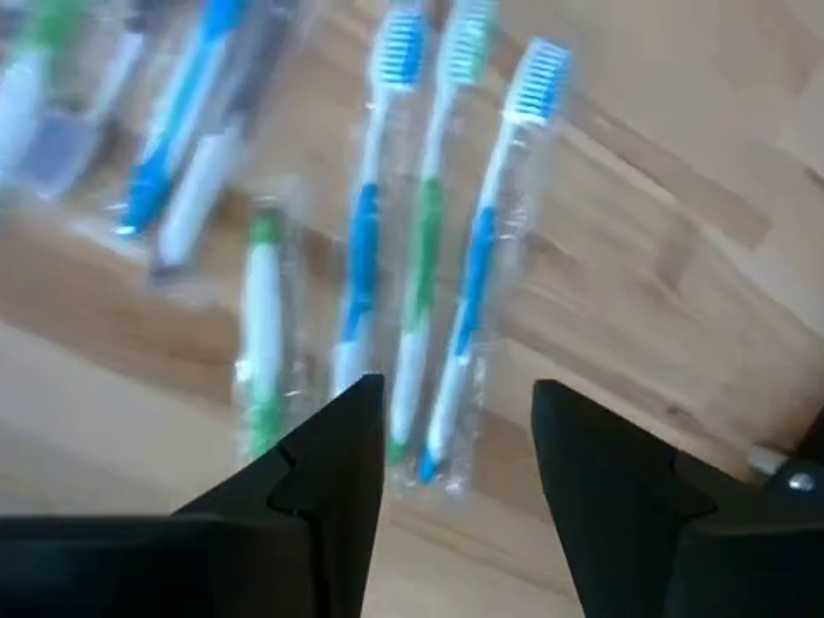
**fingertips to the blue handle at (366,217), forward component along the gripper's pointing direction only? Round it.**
About 12 centimetres, forward only.

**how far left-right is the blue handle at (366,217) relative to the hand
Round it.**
3 centimetres to the left or so.

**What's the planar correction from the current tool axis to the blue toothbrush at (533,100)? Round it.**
It's 3 centimetres to the right and 6 centimetres up in the gripper's frame.

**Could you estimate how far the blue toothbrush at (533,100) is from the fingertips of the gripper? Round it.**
roughly 16 centimetres

